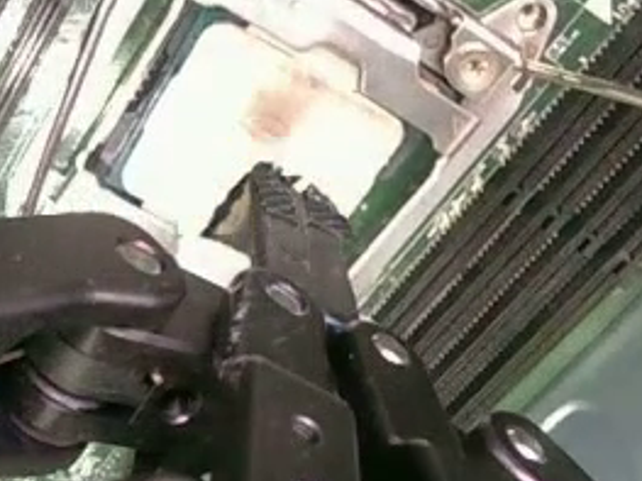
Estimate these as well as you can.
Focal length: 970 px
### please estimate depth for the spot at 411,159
191mm

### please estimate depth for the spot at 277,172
162mm

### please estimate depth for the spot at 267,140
181mm

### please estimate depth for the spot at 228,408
93mm

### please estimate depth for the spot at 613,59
186mm

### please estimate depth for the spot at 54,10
171mm

